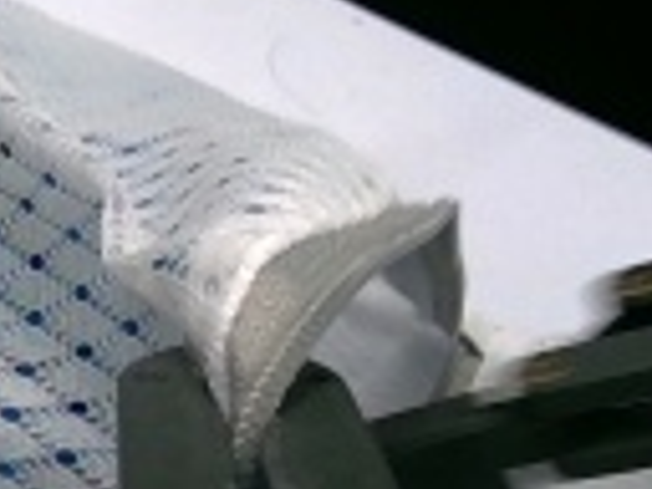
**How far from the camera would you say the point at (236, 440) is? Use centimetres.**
9.7 cm

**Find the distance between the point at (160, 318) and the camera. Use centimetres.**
13.9 cm

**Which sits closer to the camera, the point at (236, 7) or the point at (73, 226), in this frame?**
the point at (73, 226)

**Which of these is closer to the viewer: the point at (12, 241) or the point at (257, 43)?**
the point at (12, 241)

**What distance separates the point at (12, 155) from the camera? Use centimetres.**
15.7 cm

